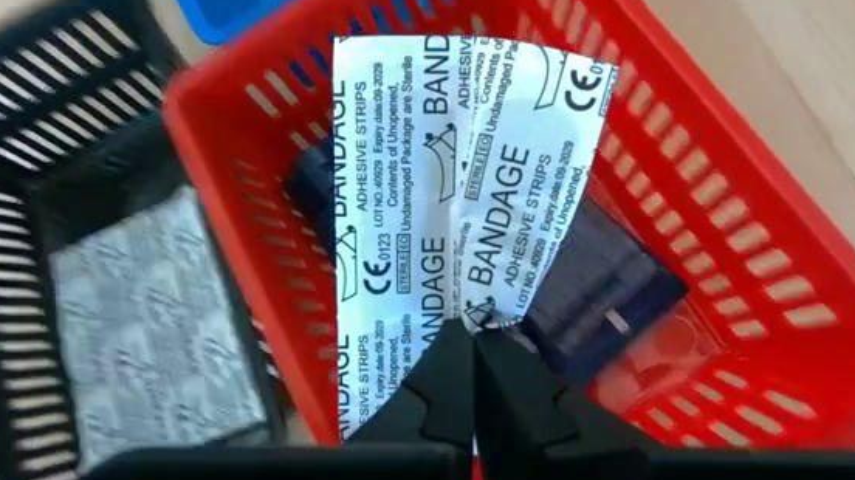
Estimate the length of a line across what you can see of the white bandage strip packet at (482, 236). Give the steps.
Physical size ≈ 4.6 cm
Opposite edges: (335, 236), (566, 236)
Size in the image = 566 - 335 = 231 px
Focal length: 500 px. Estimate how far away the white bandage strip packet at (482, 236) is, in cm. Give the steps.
Distance = focal length · physical size / size in the image = 500 · 4.6 / 231 = 10.0 cm
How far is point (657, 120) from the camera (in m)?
0.12
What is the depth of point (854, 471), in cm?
3.5
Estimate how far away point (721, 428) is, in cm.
11.5
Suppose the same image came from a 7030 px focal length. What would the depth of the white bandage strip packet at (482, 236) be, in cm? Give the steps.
Distance = focal length · physical size / size in the image = 7030 · 4.6 / 231 = 140.0 cm
